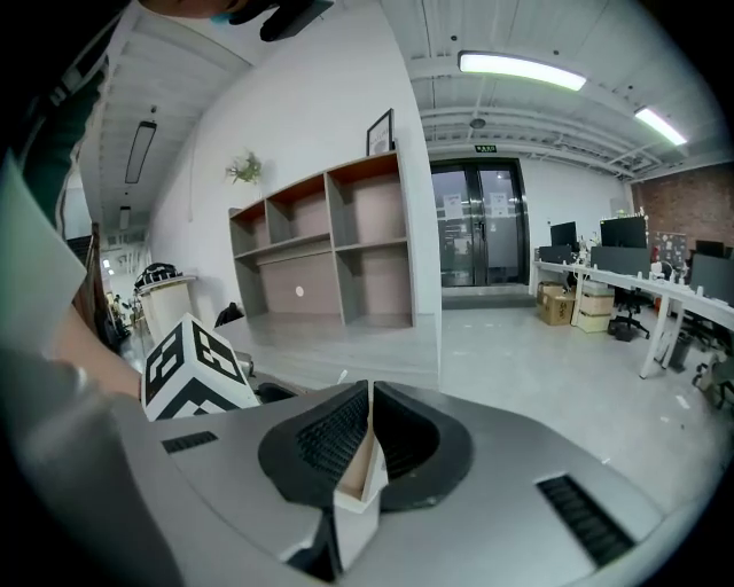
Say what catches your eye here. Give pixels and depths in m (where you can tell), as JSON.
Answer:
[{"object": "small sign", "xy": [478, 148], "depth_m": 1.828}, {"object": "glass doors", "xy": [475, 224]}]

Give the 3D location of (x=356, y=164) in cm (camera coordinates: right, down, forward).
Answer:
(-4.9, -42.8, 49.6)

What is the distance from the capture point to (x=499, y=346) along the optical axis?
5.120ft

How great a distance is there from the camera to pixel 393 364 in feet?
1.20

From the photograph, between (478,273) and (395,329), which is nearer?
(395,329)

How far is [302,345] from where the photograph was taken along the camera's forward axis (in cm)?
49.3

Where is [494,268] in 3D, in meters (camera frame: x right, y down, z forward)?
(2.320, -0.454, 2.813)

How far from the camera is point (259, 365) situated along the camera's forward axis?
0.39 meters

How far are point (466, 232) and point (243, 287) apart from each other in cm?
332.4

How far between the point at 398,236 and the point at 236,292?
1.12m

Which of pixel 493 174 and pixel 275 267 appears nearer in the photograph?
pixel 275 267

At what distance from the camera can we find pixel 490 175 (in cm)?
242.1

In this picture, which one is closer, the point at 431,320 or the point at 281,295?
the point at 431,320

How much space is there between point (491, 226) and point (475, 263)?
0.75m

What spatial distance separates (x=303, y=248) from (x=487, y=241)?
10.641 ft

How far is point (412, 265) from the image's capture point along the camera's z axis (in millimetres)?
508

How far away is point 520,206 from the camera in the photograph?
238.2 cm

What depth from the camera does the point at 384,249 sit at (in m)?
0.65
